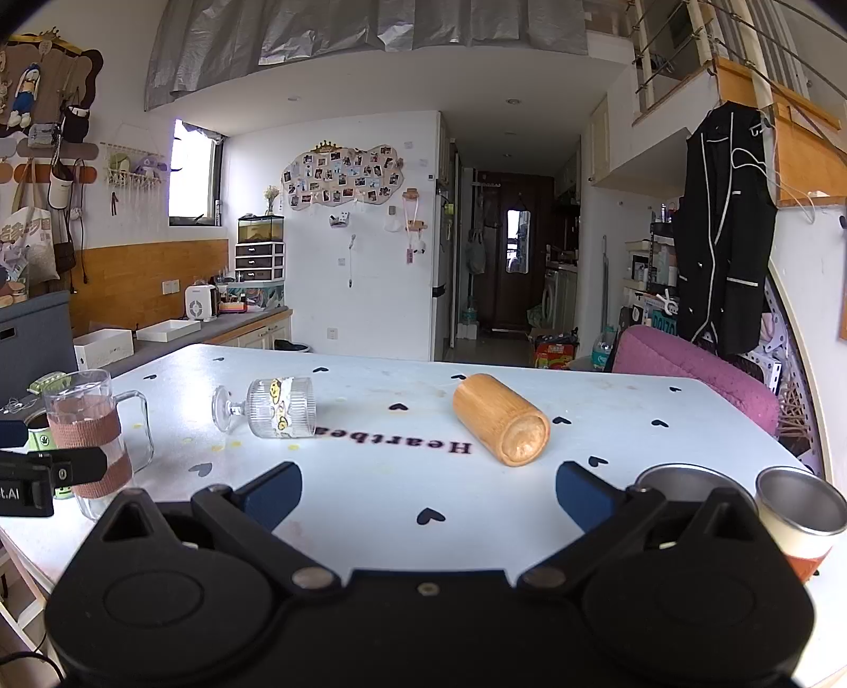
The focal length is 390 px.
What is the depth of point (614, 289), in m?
2.354
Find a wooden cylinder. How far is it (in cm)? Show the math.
Position in the image: (501, 419)
Edges: (479, 440), (522, 397)
Span in pixels = sqrt((522 - 479)**2 + (440 - 397)**2) = 61 px
True span ~ 6.8 cm
Depth = focal length * true span / span in pixels = 390 * 6.8 / 61 = 43.5 cm
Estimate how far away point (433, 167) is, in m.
2.454
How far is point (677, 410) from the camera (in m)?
0.563
